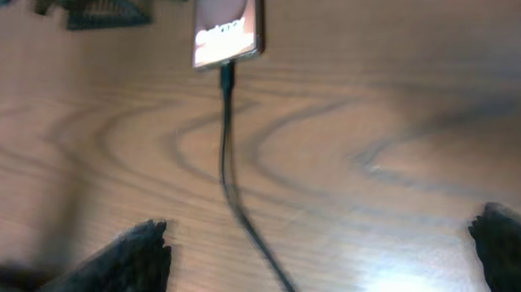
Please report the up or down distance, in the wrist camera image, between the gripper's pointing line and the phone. up by 3.4 centimetres
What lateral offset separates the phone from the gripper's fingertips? left by 7.9 centimetres
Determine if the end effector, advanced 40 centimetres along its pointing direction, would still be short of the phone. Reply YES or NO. NO
